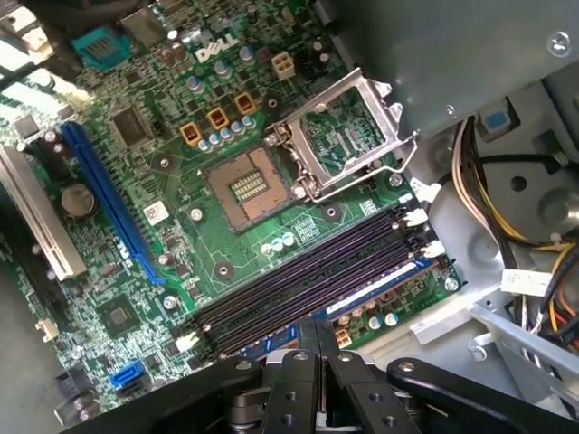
1. Tell me the distance from the viewpoint to the green motherboard at 182,235.
22.1 cm.
2. Find the distance between pixel 251,120 and the camera.
21.0 cm.
3. What is the true 3D distance from pixel 251,120 to the green motherboard at 182,235?
8.1 cm.
4. Please tell me the depth of pixel 402,338 as seen from the camera.
23.5 cm.
5. what is distance of pixel 185,403 to the camera
8.9 cm.
6. Length of the straight line joining pixel 402,338 and pixel 185,403?
18.0 cm.
7. What is the depth value of pixel 14,171?
20.6 cm.
8. How far does the camera sit from pixel 224,336?
21.5 cm.
